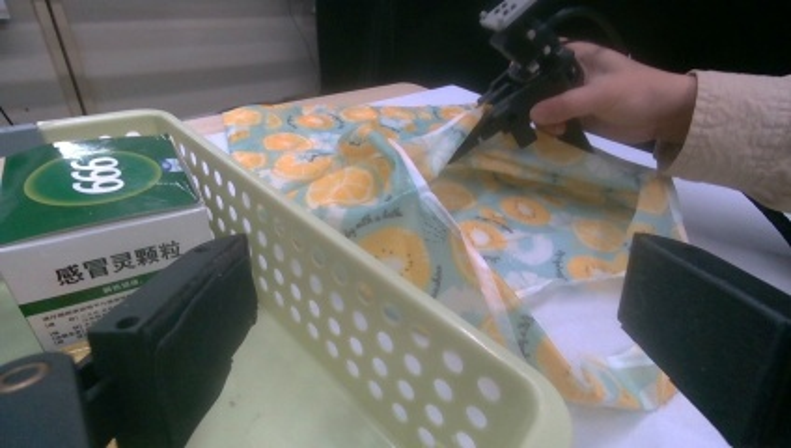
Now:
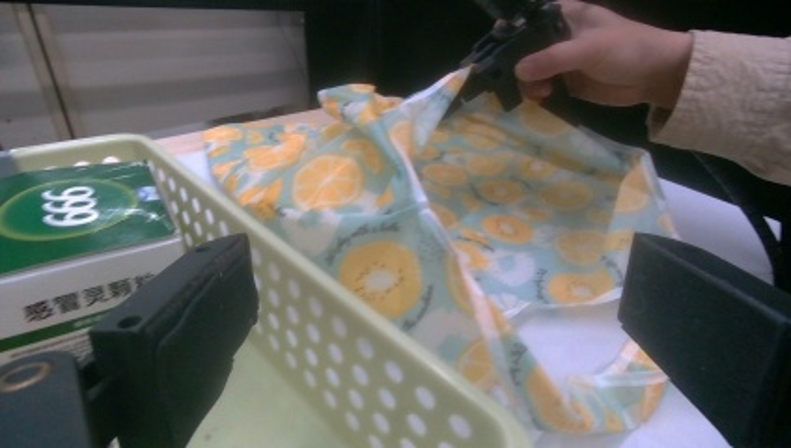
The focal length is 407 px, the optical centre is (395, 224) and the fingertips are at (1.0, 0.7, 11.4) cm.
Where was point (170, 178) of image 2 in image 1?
[191, 152]
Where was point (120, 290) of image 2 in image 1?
[147, 257]
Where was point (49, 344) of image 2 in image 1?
[79, 308]
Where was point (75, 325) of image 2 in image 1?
[104, 291]
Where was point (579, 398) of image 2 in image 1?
[591, 371]
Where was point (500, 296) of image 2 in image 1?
[520, 274]
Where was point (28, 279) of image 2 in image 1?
[58, 242]
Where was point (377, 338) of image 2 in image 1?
[405, 304]
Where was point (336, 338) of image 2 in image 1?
[361, 306]
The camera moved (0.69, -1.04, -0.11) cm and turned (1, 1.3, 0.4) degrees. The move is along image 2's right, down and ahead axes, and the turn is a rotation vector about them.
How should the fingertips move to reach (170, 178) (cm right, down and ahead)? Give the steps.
Same point in image 1: (191, 152)
Lens distortion: small
With the camera's turn undone = (191, 152) rotated by (-1, -1.3, -0.4) degrees = (179, 160)
Shift in y = 160 − 178 = -18 px
Pixels from centre = 160 − 224 = -64 px
Depth = (focal length × move down − pixels from centre × move ahead) ÷ shift = (407 × (-1.04) − (-64) × (-0.11)) ÷ (-18) = (-423.28 − 7.04) ÷ (-18) = -430.32 ÷ (-18) = 23.9 cm
Right of the camera ≈ -13.4 cm
Down from the camera ≈ -2.7 cm
Offset = (right, down, depth) − fingertips = (-13.4, -2.7, 23.9) − (1.0, 0.7, 11.4) = (-14.4, -3.4, 12.5) cm
Is that point where the fingertips would close? no
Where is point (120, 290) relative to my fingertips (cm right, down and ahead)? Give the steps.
Same point in image 1: (147, 257)
Lens distortion: small
With the camera's turn undone = (147, 257) rotated by (-1, -1.3, -0.4) degrees = (134, 266)
Shift in y = 266 − 290 = -24 px
Pixels from centre = 266 − 224 = 42 px
Depth = (focal length × move down − pixels from centre × move ahead) ÷ shift = (407 × (-1.04) − 42 × (-0.11)) ÷ (-24) = (-423.28 − (-4.62)) ÷ (-24) = -418.66 ÷ (-24) = 17.4 cm
Right of the camera ≈ -11.9 cm
Down from the camera ≈ 2.9 cm
Offset = (right, down, depth) − fingertips = (-11.9, 2.9, 17.4) − (1.0, 0.7, 11.4) = (-12.9, 2.2, 6.0) cm
Is that point where the fingertips would close? no
